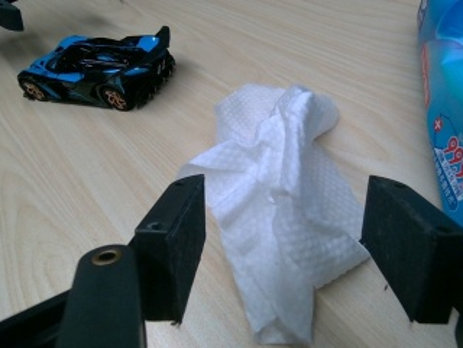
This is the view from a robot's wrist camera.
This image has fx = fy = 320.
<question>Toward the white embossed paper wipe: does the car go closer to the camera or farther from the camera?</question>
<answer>Closer.</answer>
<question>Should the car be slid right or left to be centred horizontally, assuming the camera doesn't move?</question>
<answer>Right.</answer>
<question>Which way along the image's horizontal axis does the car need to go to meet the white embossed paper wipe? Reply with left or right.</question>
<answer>Right.</answer>
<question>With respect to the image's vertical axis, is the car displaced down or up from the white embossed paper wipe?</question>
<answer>Up.</answer>
